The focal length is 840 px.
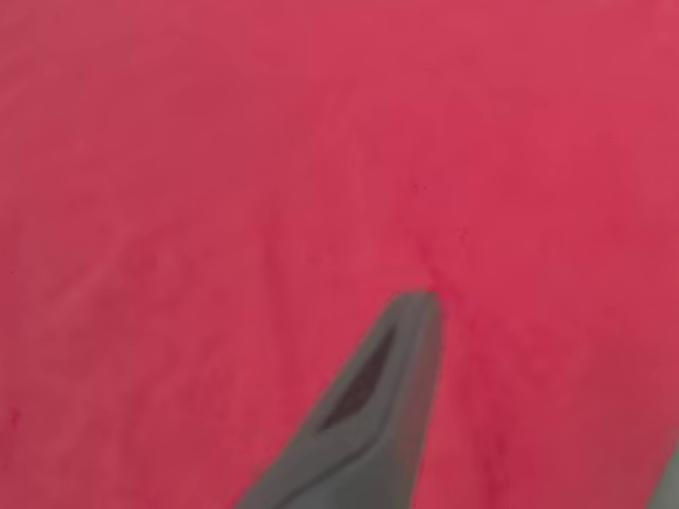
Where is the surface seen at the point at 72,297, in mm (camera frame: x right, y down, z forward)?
(-75, 12, 277)

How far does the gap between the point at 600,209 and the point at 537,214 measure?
0.02 m

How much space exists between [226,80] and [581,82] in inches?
4.80

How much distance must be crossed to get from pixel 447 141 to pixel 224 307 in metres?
0.08

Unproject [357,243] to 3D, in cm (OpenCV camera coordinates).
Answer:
(0.6, -0.3, 25.9)

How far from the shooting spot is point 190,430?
9.67 inches

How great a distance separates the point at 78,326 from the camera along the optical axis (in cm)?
27.1

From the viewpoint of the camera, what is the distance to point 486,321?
0.23 m

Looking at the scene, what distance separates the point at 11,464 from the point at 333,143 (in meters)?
0.12

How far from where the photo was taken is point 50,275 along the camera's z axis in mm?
284

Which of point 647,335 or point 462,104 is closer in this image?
point 647,335

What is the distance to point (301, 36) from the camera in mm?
310

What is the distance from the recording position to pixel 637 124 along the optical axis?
256 mm

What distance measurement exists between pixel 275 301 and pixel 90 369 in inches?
2.06

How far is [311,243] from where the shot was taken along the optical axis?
0.26 metres

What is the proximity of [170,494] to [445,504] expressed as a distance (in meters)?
0.07

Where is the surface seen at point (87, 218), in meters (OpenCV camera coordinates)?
(-0.075, -0.012, 0.290)

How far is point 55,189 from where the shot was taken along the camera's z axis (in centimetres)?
30.1

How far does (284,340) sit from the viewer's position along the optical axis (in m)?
0.25
